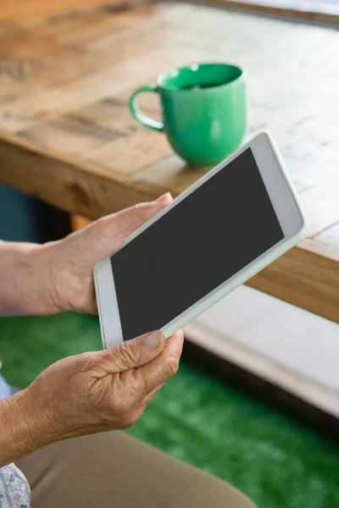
How much length does the white tablet bezel at (282, 212) have?
Answer:
I'd guess 19 centimetres.
Please report the distance between the lens and the green ceramic mug at (199, 110).
Answer:
The green ceramic mug at (199, 110) sits about 104 centimetres away.
What's the grasp width for the green ceramic mug at (199, 110)?
Answer:
I'd say 10 centimetres.
The white tablet bezel at (282, 212) — depth?
Answer:
84 centimetres or so.
